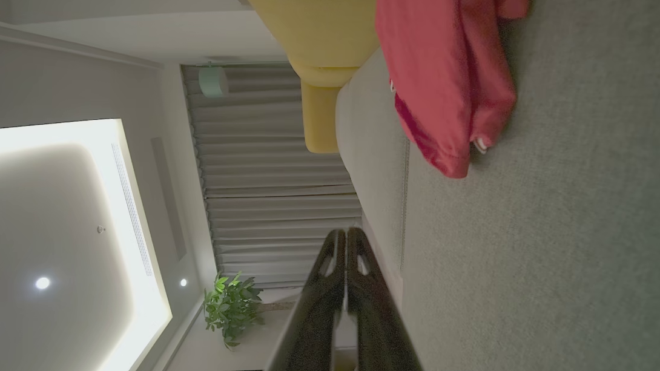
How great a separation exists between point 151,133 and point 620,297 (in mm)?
3850

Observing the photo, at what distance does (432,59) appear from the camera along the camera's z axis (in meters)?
0.194

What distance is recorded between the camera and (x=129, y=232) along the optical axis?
3.057 metres

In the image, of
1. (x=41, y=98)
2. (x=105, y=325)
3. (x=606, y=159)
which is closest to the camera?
(x=606, y=159)

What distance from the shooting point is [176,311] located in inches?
139.61

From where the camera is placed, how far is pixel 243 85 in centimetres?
360.4

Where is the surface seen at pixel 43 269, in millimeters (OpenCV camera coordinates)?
(-2082, 604, 2135)

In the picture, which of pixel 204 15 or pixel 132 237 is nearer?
pixel 204 15

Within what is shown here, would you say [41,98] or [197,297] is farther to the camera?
[197,297]

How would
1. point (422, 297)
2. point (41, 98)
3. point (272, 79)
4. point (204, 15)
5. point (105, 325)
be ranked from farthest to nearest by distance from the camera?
1. point (272, 79)
2. point (105, 325)
3. point (41, 98)
4. point (204, 15)
5. point (422, 297)

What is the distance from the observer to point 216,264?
4.114 m

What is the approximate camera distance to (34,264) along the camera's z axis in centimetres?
207.4

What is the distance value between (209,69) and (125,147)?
108.8cm

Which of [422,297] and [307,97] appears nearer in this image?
[422,297]

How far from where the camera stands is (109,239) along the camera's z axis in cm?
280.6

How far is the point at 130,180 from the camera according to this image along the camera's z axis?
9.727ft

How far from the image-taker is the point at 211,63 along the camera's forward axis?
347.9 centimetres

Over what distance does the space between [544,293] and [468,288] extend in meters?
0.076

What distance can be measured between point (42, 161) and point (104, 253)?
37.59 inches

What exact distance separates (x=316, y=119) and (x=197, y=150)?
1.771m

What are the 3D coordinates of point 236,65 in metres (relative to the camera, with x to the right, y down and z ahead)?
(-1.052, -1.354, 3.558)

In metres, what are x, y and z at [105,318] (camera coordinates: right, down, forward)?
(-2.045, 1.205, 2.646)

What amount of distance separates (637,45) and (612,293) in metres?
0.093
